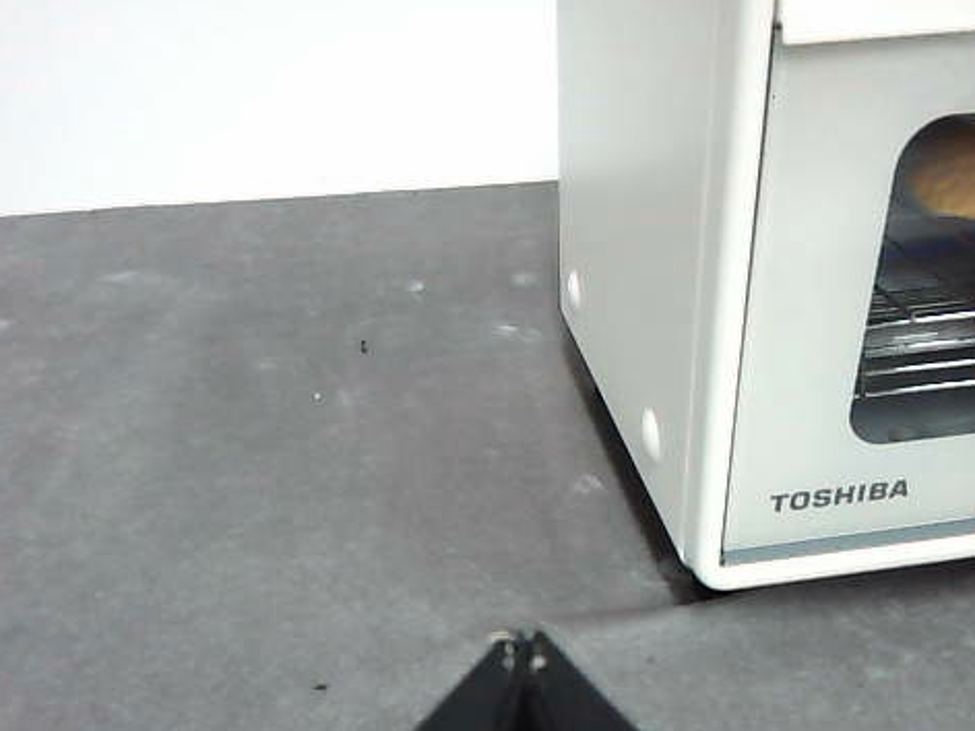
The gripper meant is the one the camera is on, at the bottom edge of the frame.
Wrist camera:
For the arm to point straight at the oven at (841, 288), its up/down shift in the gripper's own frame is three centimetres up.
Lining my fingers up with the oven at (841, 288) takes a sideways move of seven centimetres to the right.
